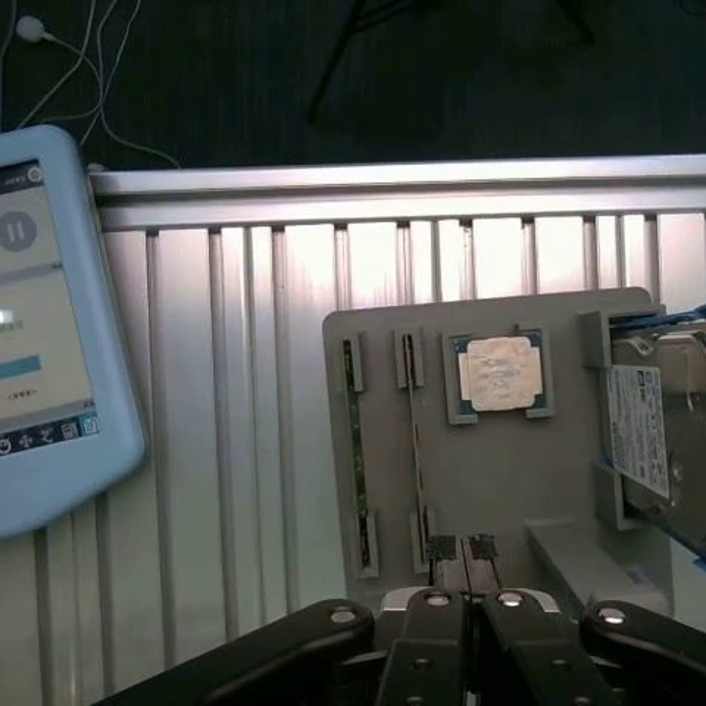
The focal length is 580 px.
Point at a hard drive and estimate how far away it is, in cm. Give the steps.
Location: (697, 455)
Edges: (687, 323), (704, 559)
Apparent size = sqrt((704 - 687)^2 + (559 - 323)^2) = 237 px
Physical size: about 10.0 cm
Depth = focal length * physical size / apparent size = 580 * 10.0 / 237 = 24.5 cm
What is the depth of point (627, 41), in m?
1.214
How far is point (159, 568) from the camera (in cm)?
36.7
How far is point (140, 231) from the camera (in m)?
0.368
